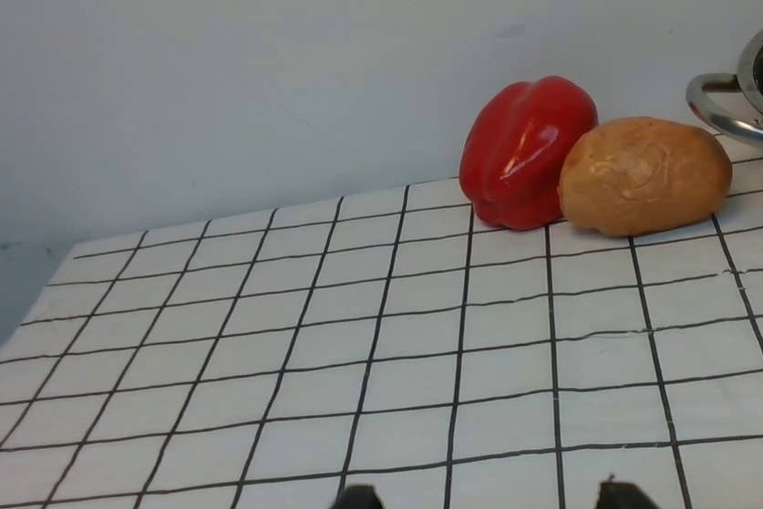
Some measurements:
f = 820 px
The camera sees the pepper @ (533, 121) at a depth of 45.3 centimeters.
